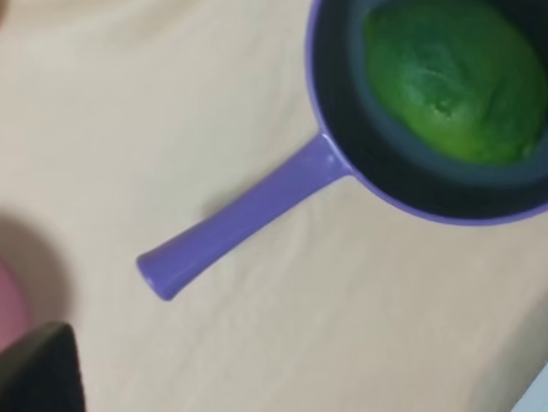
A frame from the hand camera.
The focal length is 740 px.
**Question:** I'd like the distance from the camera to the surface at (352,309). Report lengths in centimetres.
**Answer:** 36.9 cm

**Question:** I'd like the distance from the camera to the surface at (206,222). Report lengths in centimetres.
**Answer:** 32.1 cm

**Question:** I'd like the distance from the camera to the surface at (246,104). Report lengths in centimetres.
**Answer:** 35.1 cm

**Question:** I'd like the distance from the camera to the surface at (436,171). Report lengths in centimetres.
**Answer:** 33.0 cm

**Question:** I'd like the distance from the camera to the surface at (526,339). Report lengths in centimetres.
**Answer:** 36.0 cm

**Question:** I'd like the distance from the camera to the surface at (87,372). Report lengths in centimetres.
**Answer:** 10.5 cm

